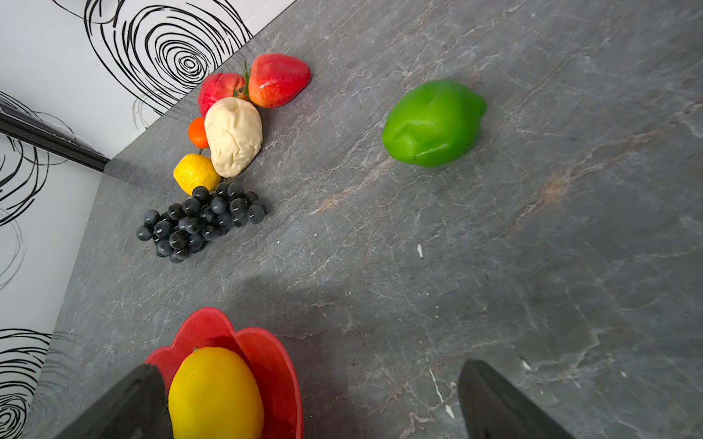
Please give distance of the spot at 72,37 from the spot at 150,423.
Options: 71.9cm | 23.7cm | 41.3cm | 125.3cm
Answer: 71.9cm
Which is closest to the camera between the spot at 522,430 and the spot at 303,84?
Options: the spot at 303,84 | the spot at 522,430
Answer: the spot at 522,430
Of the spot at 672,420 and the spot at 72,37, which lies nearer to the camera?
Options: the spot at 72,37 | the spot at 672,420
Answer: the spot at 672,420
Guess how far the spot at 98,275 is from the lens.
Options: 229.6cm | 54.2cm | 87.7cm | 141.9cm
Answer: 54.2cm
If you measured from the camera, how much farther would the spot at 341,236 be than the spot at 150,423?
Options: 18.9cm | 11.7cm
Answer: 18.9cm
